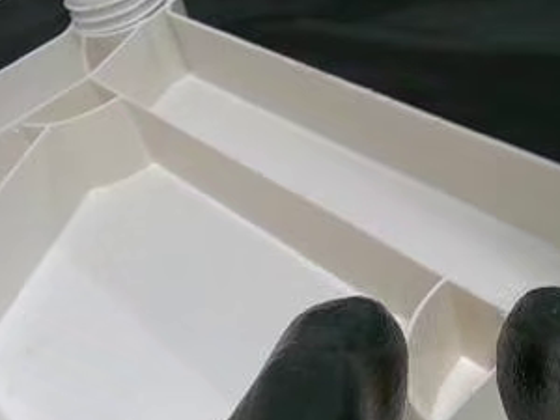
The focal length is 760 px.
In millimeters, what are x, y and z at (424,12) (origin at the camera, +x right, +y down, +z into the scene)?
(66, -89, 351)

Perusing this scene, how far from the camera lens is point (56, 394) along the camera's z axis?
0.239 m

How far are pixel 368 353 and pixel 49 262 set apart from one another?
0.740 feet

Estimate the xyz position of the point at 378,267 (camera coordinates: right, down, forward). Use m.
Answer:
(0.029, 0.017, 0.222)

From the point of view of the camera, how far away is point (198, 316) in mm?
246

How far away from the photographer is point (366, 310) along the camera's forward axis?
96 mm

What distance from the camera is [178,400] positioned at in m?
0.221

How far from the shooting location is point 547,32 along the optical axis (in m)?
0.315

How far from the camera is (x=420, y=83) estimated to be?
12.14 inches

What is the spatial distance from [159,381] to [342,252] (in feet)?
0.219

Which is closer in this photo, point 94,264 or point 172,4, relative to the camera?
point 94,264

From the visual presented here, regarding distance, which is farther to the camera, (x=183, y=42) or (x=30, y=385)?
(x=183, y=42)

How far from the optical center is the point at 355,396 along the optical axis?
75mm

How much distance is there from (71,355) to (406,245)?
0.366 ft

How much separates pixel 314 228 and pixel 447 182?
1.81 inches

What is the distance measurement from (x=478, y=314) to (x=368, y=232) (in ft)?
0.158

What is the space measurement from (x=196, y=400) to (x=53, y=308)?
77 millimetres

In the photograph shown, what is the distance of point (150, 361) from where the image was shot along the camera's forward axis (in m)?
0.238

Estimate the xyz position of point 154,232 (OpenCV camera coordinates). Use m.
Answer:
(-0.045, 0.009, 0.288)

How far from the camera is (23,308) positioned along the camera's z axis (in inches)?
10.89
